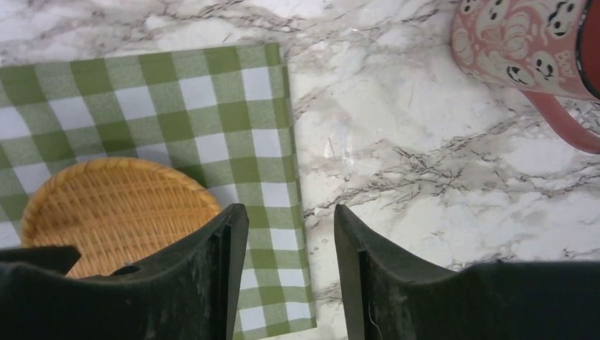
Question: Which one is farther, camera-wise: the spot at pixel [52, 19] or the pink mug at [526, 41]?
Answer: the spot at pixel [52, 19]

Question: Is the spot at pixel [157, 221] more than 12 cm from where the picture was taken?
Answer: yes

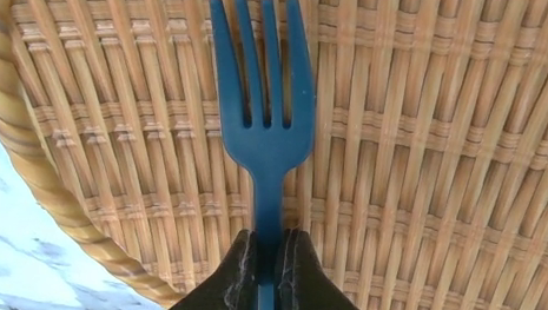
Question: Which one is farther, camera-wise: the blue fork at [264, 119] or the spot at pixel [26, 277]?
Answer: the spot at pixel [26, 277]

Question: Is the spot at pixel [375, 282] more than 30 cm from where the picture was taken?
Answer: no

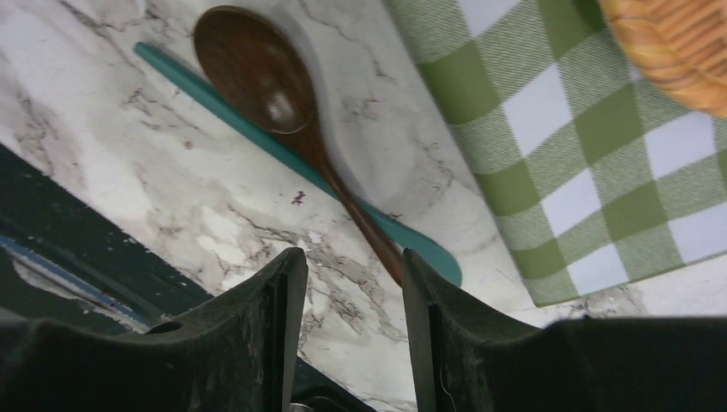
Question: Which one is farther, camera-wise: the brown wooden spoon at [257, 73] or the spot at pixel [338, 247]?
Answer: the spot at pixel [338, 247]

Question: Is the teal knife at [231, 116] more than 7.8 cm from where the picture was taken?
Answer: yes

